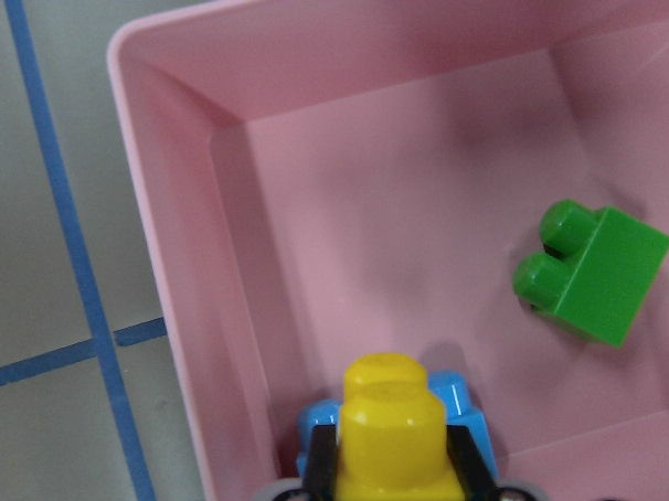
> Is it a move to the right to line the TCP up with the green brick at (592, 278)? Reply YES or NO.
YES.
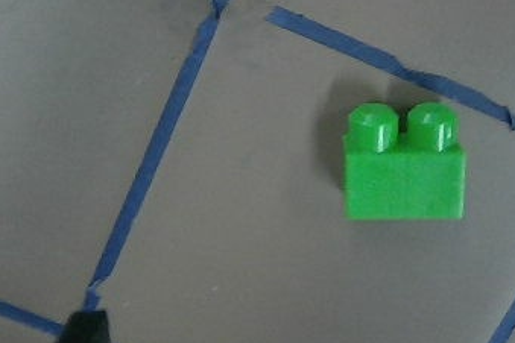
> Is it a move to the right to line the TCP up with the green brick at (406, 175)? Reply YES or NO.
YES.
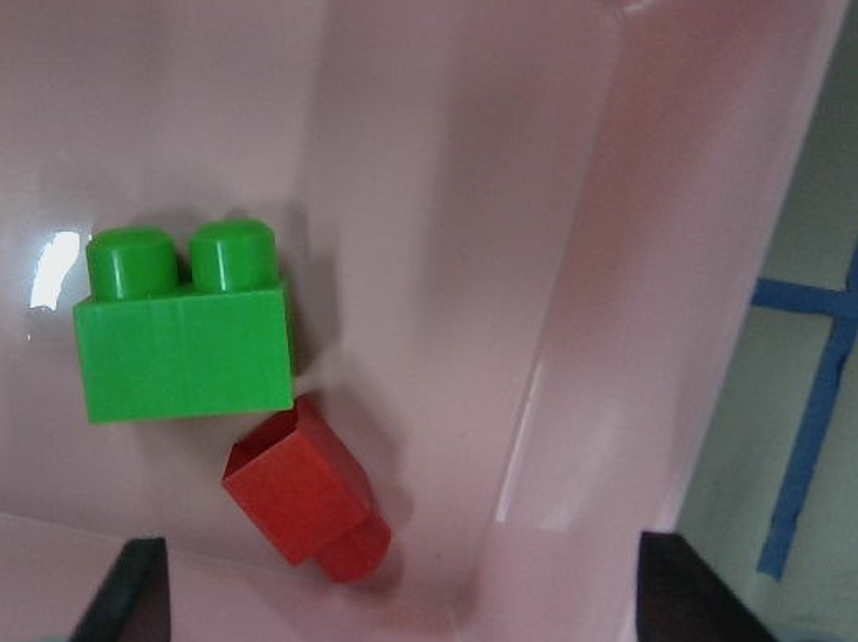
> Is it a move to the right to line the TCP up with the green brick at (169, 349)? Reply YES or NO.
NO.
